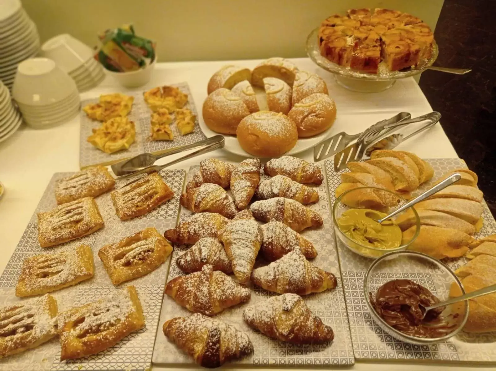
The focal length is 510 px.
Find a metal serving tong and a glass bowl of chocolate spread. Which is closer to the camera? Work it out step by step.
Metal serving tong: pixel (157, 168), depth ≈ 97.9 cm
Glass bowl of chocolate spread: pixel (411, 296), depth ≈ 74.9 cm
Depths: 74.9 < 97.9
Closer: glass bowl of chocolate spread
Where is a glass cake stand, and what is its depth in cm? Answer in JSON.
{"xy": [363, 77], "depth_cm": 106.7}
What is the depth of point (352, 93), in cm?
116.3
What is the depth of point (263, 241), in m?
0.818
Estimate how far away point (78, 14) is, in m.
1.278
